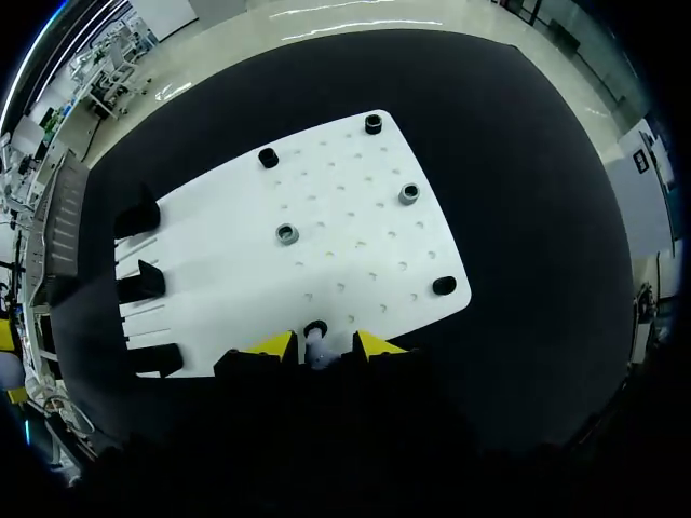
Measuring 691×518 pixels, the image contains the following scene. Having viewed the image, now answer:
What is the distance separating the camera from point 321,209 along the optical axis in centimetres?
14.7

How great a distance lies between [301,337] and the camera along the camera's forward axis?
0.133 meters

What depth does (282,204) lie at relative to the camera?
15.0 cm

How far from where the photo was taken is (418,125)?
0.155 metres

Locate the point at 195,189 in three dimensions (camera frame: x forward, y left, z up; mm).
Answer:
(162, 114, 52)

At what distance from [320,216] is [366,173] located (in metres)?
0.044

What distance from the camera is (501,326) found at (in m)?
0.121

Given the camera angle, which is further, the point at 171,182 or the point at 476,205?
the point at 171,182

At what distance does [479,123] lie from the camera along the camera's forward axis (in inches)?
5.97

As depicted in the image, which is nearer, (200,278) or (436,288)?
(436,288)

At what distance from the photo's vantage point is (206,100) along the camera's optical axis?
191 mm

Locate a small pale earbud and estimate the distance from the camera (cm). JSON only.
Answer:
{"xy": [321, 348], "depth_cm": 12.4}

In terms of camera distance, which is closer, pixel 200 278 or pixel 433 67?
pixel 200 278

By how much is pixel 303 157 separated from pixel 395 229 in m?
0.083

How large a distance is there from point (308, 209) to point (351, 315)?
72 millimetres

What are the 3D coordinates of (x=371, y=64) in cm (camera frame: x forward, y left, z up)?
(17.6, -4.1, 19.7)

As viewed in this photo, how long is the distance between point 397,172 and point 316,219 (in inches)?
2.56

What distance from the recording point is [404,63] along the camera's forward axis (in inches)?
6.86
